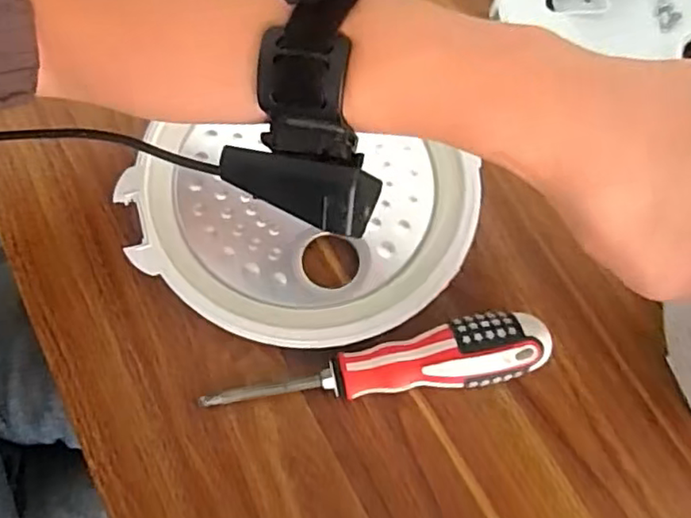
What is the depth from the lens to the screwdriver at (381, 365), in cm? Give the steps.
Edge pixels: (206, 408), (548, 332)
Physical size parallel to the image plane ≈ 18.7 cm
Size in the image = √((548 - 206)² + (408 - 332)²) = 350 px
Focal length ≈ 630 px
Depth = focal length · physical size / size in the image = 630 · 18.7 / 350 = 33.7 cm
